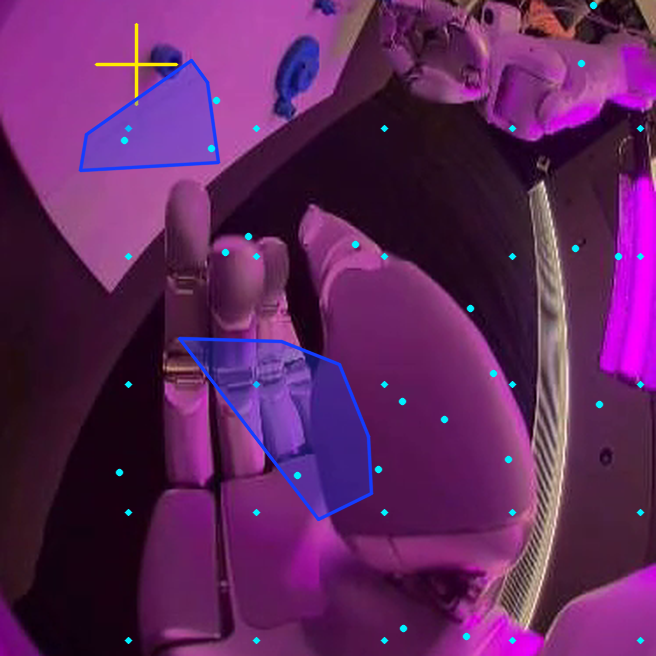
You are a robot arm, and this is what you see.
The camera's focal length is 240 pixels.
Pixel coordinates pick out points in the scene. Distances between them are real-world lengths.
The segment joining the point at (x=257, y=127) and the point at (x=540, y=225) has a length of 234.7 cm.
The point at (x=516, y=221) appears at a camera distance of 137.9 cm.
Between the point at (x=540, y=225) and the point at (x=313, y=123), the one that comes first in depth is the point at (x=313, y=123).
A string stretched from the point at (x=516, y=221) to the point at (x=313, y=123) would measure 181.4 cm.
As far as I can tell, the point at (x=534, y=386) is 102.5 cm from the camera.
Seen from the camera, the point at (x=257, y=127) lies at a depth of 22.0 cm.
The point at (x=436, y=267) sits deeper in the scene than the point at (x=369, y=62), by 58.5 cm.
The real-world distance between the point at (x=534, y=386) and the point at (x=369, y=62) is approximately 146.8 cm.
